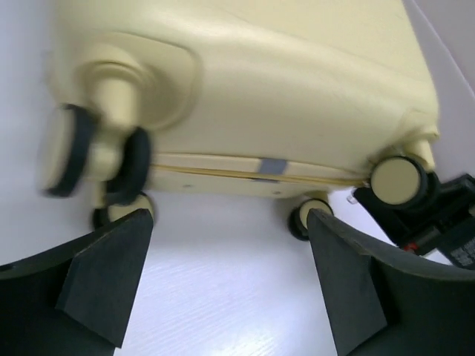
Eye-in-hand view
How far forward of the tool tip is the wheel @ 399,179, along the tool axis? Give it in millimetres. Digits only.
99
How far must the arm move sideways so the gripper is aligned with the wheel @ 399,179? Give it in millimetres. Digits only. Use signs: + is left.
-173
